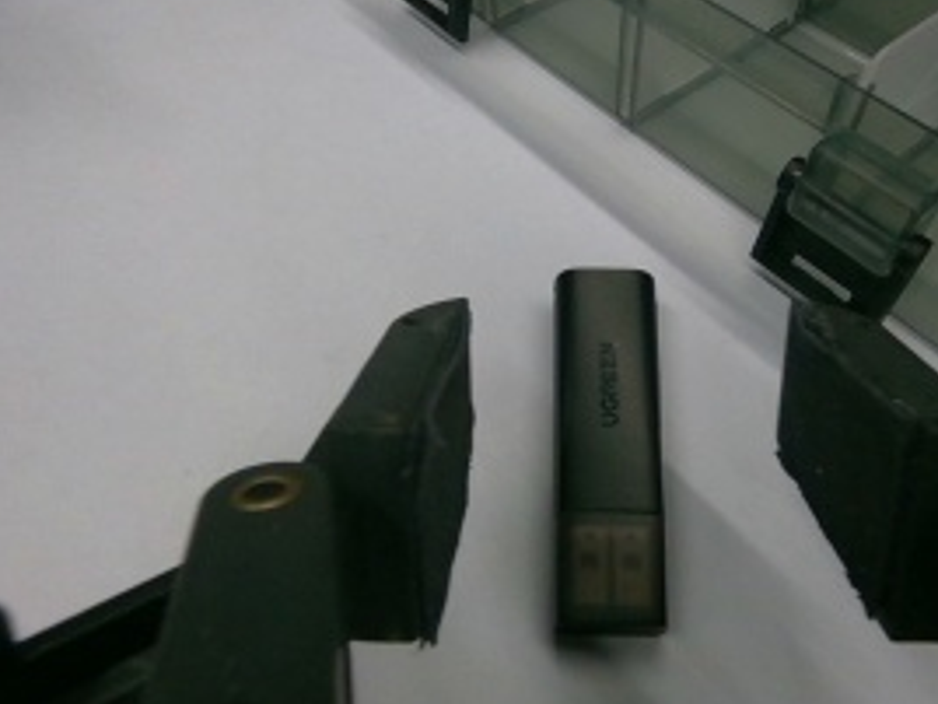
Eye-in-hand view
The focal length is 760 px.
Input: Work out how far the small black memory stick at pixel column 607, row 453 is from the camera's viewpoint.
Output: Seen from the camera, the small black memory stick at pixel column 607, row 453 lies at a depth of 0.12 m.
